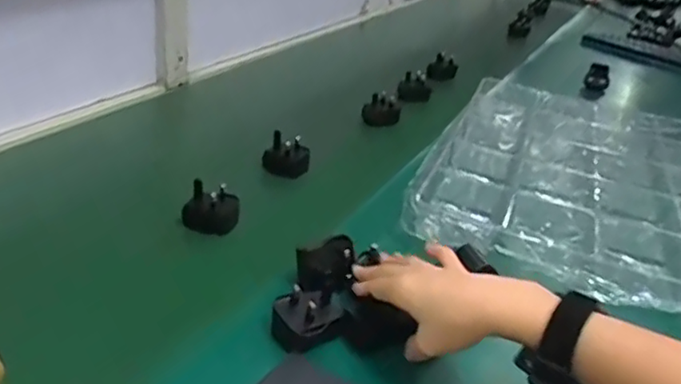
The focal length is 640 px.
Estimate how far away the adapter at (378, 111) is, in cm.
93.0
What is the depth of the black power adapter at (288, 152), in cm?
76.6
